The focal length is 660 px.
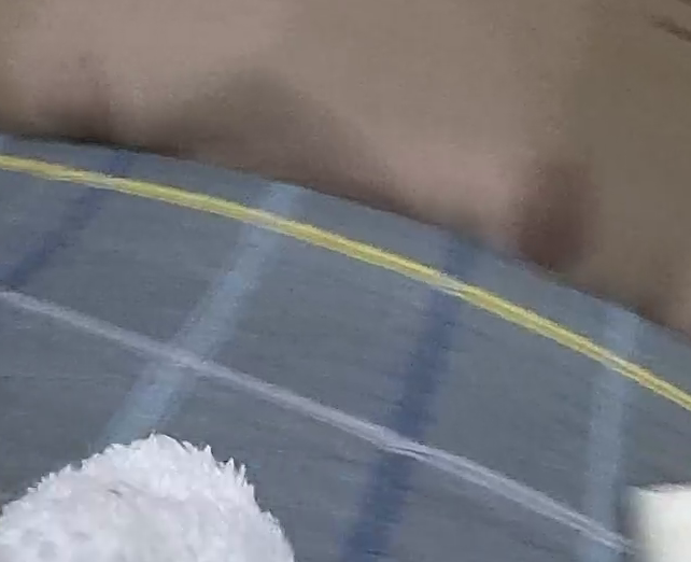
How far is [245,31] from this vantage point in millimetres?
346

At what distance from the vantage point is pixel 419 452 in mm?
277

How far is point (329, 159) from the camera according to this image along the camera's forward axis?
38.1 cm

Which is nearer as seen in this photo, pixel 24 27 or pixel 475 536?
pixel 475 536

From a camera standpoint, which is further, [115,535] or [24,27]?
[24,27]

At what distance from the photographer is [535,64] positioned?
324 mm

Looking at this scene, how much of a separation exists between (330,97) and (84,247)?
0.518 feet

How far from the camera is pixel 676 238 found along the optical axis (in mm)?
345

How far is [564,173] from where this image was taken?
353 millimetres

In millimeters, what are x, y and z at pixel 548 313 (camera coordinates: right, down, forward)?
(113, 13, 358)

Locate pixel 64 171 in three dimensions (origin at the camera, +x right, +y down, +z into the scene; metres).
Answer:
(-0.169, -0.074, 0.385)

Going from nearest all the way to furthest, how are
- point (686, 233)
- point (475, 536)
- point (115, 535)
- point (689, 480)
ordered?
point (115, 535), point (475, 536), point (689, 480), point (686, 233)

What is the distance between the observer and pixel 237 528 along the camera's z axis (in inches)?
3.91

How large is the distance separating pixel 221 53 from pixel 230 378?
18.6cm

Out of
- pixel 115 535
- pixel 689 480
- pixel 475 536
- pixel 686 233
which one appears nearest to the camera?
pixel 115 535

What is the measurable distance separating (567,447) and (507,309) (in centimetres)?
8.4

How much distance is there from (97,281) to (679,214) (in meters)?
0.315

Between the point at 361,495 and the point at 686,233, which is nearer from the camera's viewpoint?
the point at 361,495

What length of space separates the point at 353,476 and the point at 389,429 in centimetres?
3.2

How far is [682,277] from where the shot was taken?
14.05 inches

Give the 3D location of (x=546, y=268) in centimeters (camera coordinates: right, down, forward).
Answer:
(12.0, -1.2, 38.3)

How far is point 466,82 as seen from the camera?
0.340m

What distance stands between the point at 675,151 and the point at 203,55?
0.257m
